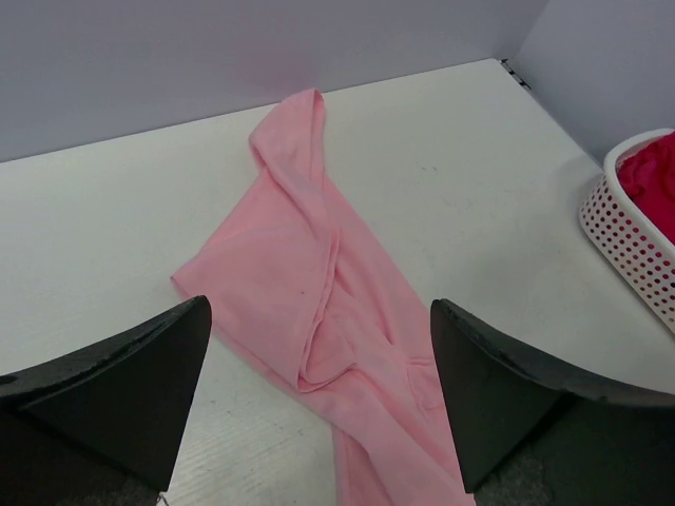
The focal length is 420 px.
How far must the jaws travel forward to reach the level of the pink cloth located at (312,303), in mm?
132 millimeters
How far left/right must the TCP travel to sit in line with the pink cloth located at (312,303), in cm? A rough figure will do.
2 centimeters to the left
